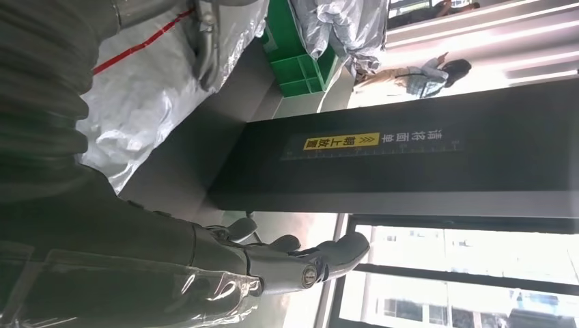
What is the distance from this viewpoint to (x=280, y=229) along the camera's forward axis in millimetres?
617

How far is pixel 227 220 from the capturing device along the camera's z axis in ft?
1.393
